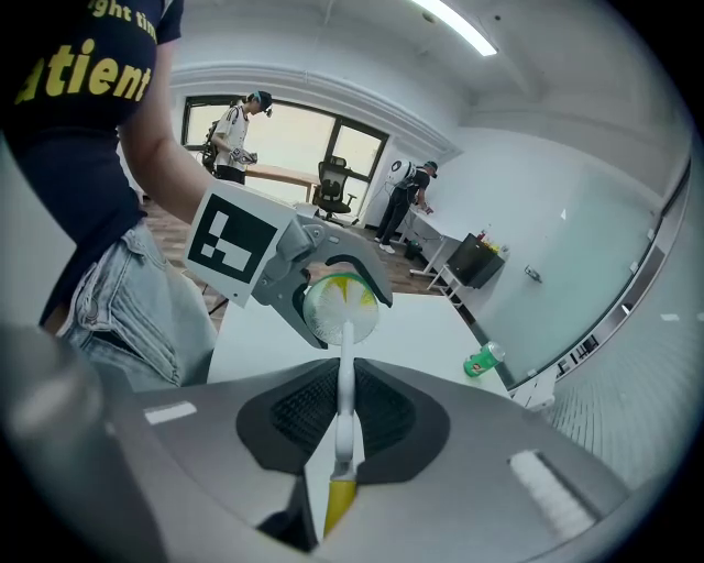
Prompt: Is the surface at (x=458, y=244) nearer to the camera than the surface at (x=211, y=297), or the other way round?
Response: The surface at (x=211, y=297).

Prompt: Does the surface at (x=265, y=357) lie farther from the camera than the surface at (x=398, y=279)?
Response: No.

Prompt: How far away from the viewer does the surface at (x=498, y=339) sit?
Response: 1.51 m.

